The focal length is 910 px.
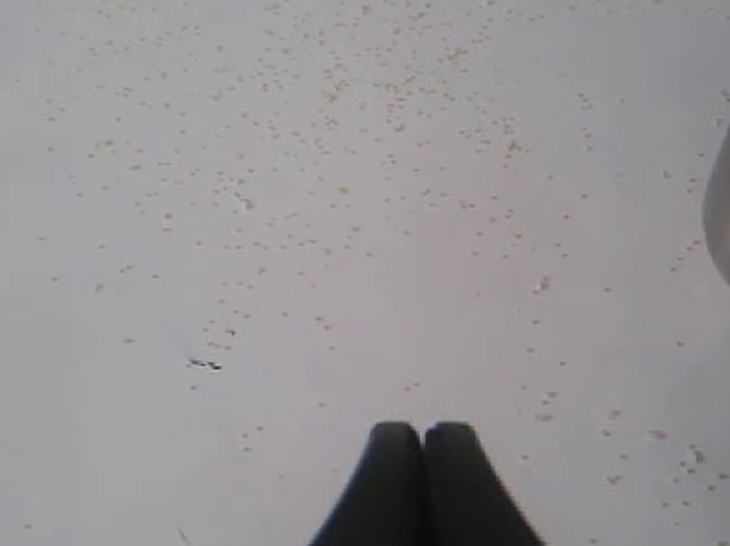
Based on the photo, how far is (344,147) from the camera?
0.424m

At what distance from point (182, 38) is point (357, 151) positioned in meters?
0.128

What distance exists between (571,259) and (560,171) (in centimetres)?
4.5

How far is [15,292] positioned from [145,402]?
0.089 metres

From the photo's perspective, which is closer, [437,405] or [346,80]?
[437,405]

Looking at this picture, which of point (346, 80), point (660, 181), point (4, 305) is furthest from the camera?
point (346, 80)

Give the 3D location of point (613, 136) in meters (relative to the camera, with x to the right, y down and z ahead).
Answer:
(0.110, -0.061, 0.400)

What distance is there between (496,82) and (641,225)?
0.103m

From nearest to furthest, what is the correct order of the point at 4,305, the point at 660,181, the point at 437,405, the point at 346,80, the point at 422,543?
the point at 422,543
the point at 437,405
the point at 660,181
the point at 4,305
the point at 346,80

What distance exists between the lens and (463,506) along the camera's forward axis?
0.093 m

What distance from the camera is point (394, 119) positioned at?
1.403 feet

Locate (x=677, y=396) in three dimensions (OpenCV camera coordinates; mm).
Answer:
(115, 45, 334)

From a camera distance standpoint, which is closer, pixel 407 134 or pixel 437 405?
pixel 437 405

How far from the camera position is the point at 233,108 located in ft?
1.473

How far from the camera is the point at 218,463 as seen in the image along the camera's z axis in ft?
1.159

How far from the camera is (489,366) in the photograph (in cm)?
35.4

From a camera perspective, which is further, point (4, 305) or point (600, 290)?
point (4, 305)

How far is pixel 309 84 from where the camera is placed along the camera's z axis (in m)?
0.448

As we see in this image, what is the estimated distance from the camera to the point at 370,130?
426mm

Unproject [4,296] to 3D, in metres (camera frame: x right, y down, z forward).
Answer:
(-0.158, 0.010, 0.413)

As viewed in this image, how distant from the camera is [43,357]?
39.2 cm

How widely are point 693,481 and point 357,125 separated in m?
0.216

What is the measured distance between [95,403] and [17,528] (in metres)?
0.053
